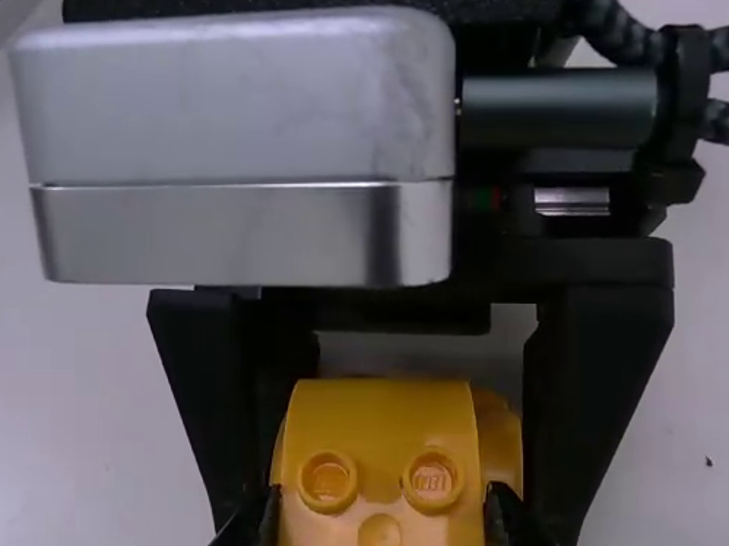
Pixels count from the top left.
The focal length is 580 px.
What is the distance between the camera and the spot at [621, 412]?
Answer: 10.2 centimeters.
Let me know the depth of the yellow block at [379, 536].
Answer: 8.4 centimeters.
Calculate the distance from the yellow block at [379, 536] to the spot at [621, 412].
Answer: 5.0 centimeters.
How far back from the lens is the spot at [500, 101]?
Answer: 7.0 centimeters.
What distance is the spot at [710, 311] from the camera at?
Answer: 17.1 centimeters.
